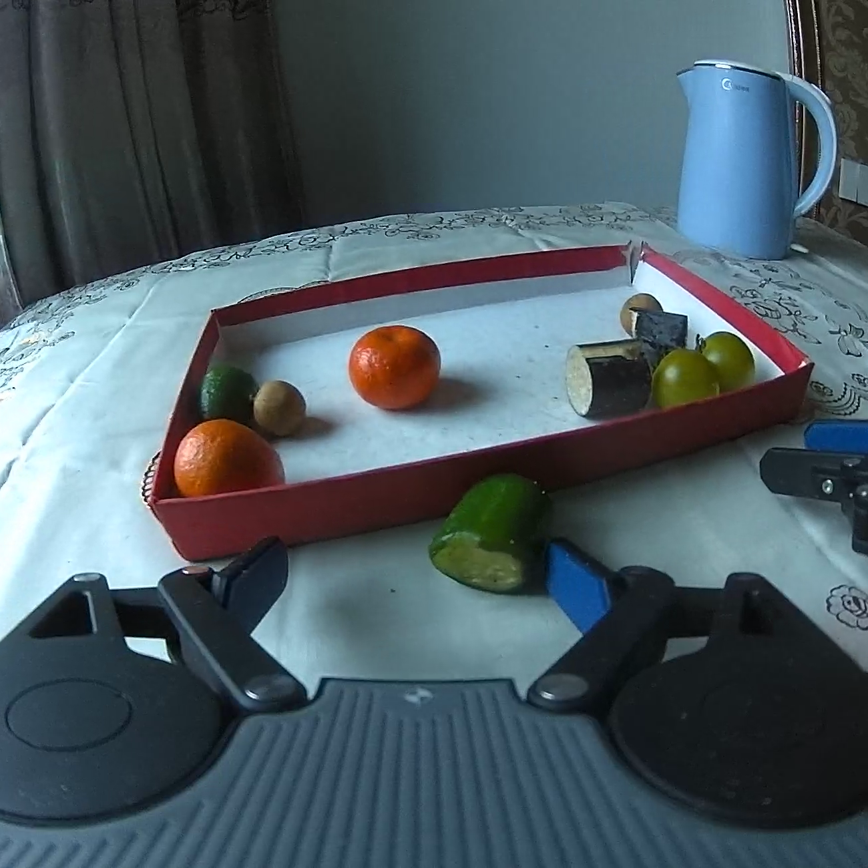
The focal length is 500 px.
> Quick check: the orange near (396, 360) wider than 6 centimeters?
Nope
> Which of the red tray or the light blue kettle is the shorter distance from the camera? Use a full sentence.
For the red tray versus the light blue kettle, closer to the camera is the red tray.
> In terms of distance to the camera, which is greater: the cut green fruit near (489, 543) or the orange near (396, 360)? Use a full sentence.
Comparing the orange near (396, 360) and the cut green fruit near (489, 543), the more distant object is the orange.
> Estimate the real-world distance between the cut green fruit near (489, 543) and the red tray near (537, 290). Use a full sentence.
distance from the cut green fruit near (489, 543) to the red tray near (537, 290) is roughly 24 centimeters
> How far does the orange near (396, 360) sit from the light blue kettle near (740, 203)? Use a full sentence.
The straight-line distance between the light blue kettle near (740, 203) and the orange near (396, 360) is 46 centimeters.
